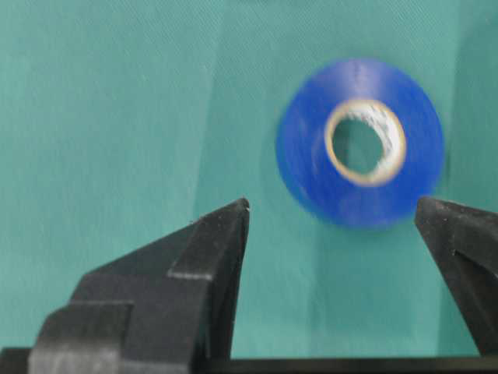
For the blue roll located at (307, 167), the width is 7 cm.
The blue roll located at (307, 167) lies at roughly 22 cm from the camera.
